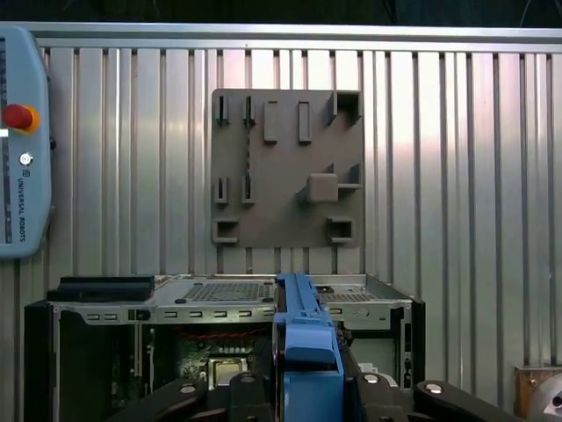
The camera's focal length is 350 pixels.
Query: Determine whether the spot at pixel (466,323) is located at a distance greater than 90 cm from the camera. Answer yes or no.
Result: no
